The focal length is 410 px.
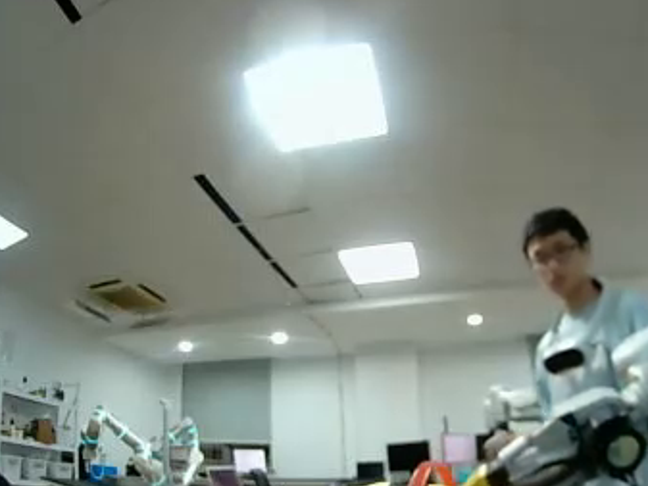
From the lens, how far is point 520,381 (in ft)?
14.414

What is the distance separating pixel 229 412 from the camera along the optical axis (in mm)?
5205

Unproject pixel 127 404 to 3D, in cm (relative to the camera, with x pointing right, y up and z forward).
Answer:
(-281.4, -202.8, 485.1)

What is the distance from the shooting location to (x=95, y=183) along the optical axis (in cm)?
240.9

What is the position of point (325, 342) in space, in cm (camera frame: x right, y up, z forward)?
(0.8, -121.2, 488.4)

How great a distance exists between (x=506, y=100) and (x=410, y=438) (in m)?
3.986

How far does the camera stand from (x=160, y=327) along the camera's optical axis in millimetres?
4558

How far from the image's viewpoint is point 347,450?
4.600 meters

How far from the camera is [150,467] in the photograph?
225.1 centimetres

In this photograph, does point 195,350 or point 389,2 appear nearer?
point 389,2

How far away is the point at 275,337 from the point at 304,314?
77.6 centimetres

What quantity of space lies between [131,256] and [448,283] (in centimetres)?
292.0

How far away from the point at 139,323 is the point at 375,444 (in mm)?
3268

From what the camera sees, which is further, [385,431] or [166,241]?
[385,431]

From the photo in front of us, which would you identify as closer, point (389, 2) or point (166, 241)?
point (389, 2)

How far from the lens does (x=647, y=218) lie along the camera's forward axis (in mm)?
2541

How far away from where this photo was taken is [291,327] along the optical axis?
4.502 metres
